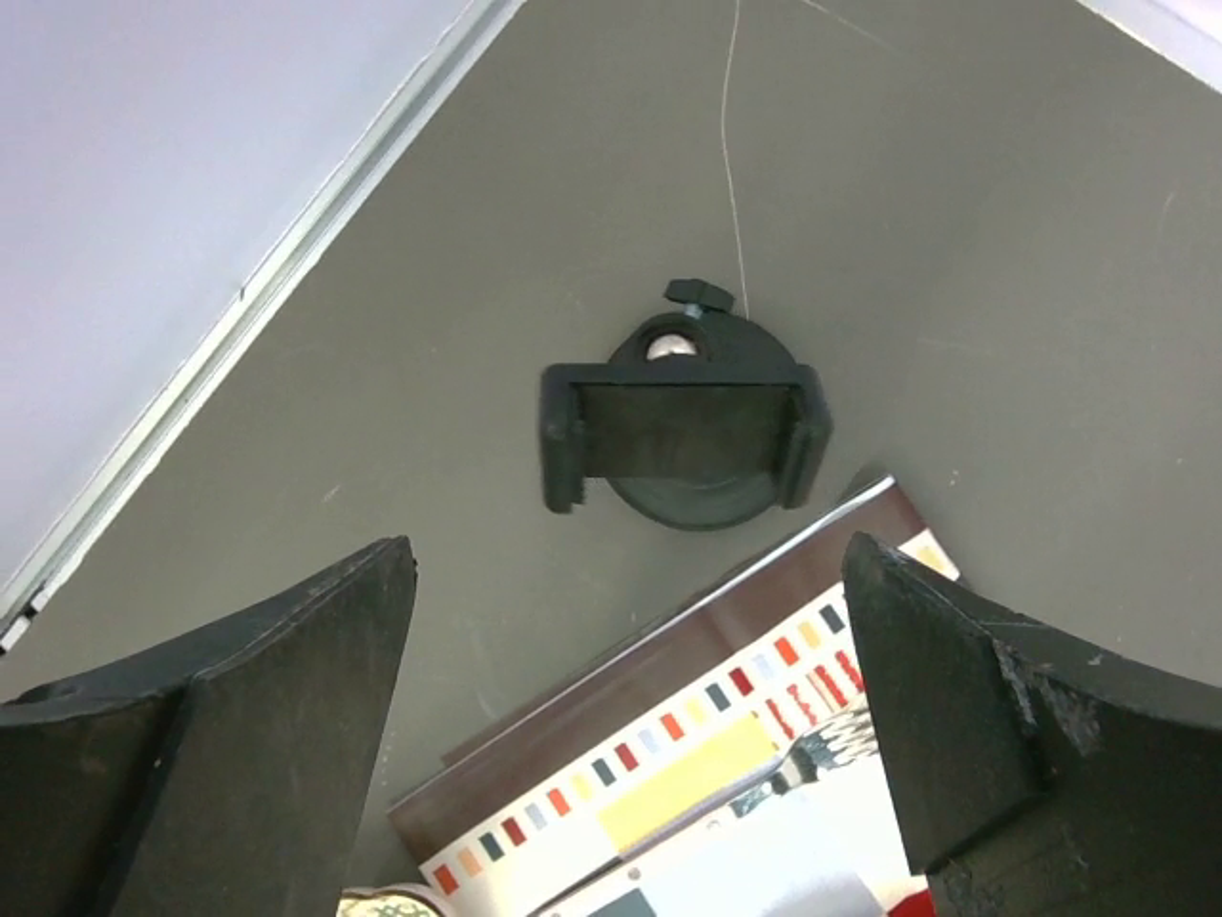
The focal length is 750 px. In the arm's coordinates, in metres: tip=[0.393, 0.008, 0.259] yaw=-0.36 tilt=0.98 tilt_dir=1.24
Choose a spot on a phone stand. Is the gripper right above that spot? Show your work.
Phone stand: pixel (684, 425)
Spot straight below the gripper: (649, 547)
Error right in the image ≈ 0.013 m
Error up in the image ≈ 0.033 m
Image right, in the arm's axes = (cos(yaw), sin(yaw)) = (cos(-0.36), sin(-0.36)) = (0.936, -0.352)
Image up, in the arm's axes = (-sin(yaw), cos(yaw)) = (0.352, 0.936)
Move = error right × image right + error up × image up = 0.013 × (0.936, -0.352) + 0.033 × (0.352, 0.936) = (0.024, 0.026) m
New position = tip + move = (0.393, 0.008) + (0.024, 0.026) = (0.417, 0.034) m
Distance to move = √(0.024² + 0.026²) = 0.035 m
Lined up (within 0.02 m)? 0.035 ≥ 0.02, so no
